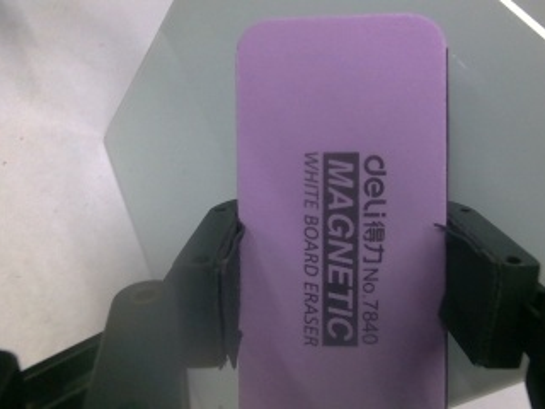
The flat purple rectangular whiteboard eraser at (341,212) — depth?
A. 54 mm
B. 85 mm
B. 85 mm
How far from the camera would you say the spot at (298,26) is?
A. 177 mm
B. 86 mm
B. 86 mm
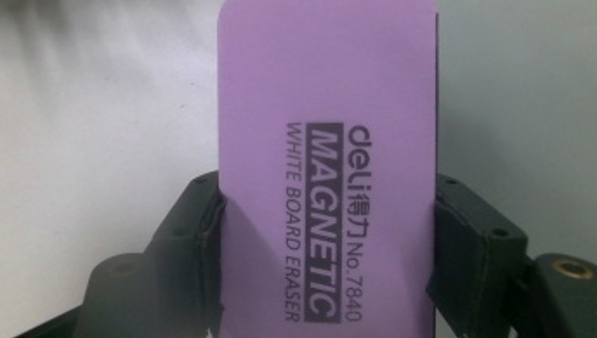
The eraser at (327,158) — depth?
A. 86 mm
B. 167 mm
A. 86 mm
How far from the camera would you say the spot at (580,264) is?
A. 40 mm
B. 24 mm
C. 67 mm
C. 67 mm
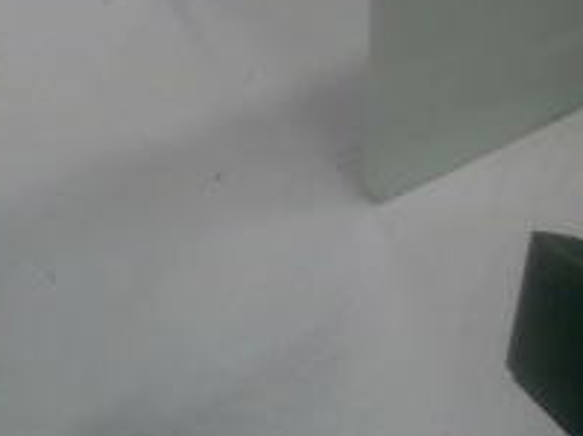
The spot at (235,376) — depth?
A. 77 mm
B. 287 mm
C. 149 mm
C. 149 mm
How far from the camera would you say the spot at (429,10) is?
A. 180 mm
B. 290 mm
A. 180 mm
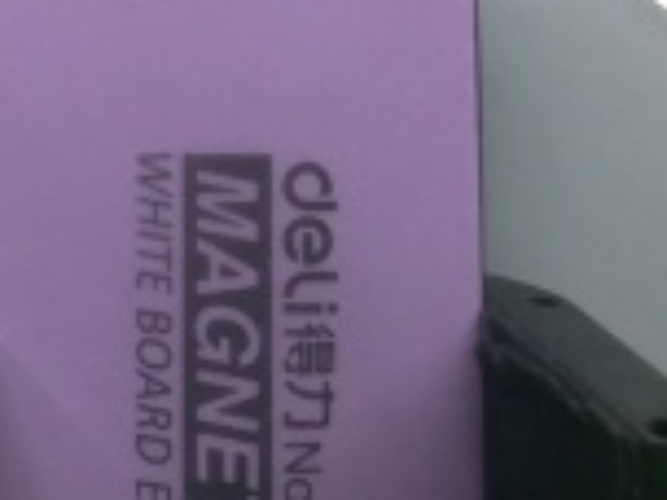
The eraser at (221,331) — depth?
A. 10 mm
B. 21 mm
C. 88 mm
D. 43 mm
C. 88 mm
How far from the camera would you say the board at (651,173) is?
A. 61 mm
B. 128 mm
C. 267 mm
B. 128 mm
